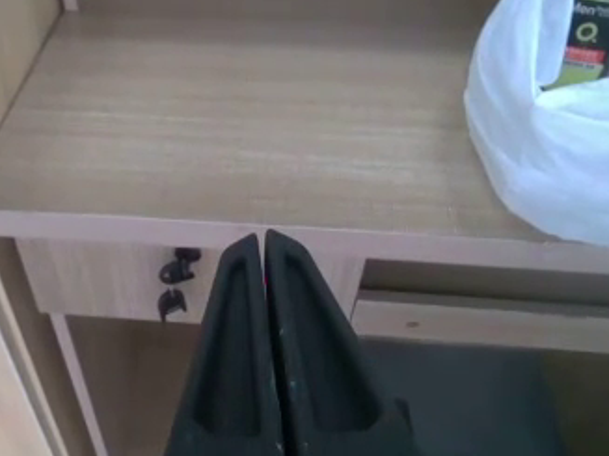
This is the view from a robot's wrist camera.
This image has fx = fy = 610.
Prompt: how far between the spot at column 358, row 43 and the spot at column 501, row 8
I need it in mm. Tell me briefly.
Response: approx 154 millimetres

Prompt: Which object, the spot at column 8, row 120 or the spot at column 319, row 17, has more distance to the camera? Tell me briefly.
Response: My answer is the spot at column 319, row 17.

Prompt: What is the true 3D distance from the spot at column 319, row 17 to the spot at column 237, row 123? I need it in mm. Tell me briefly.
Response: approx 194 millimetres

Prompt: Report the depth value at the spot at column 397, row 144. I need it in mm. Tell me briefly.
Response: Estimated at 512 millimetres.

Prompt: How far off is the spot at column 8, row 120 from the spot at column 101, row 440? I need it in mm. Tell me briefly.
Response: Straight line: 403 millimetres.

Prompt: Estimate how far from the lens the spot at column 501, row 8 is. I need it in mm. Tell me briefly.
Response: Maybe 490 millimetres.

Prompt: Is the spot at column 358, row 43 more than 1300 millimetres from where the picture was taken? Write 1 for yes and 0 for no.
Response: 0

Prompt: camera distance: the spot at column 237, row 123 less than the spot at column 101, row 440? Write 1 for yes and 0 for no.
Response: 1

